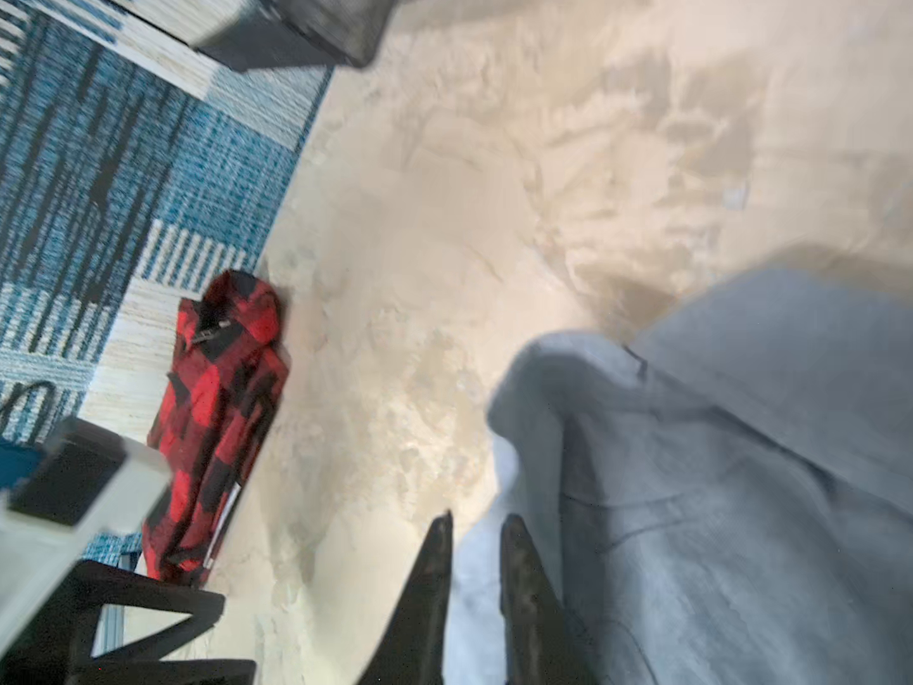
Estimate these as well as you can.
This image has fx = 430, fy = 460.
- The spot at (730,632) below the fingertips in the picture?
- Yep.
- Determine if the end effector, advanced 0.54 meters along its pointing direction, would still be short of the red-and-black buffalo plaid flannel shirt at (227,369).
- nope
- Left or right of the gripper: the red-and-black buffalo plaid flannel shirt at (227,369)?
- Hmm, left.
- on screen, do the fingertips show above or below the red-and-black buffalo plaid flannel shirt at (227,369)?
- In the image, the fingertips are below the red-and-black buffalo plaid flannel shirt at (227,369).
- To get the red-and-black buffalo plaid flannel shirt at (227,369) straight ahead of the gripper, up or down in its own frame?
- Move the gripper down.
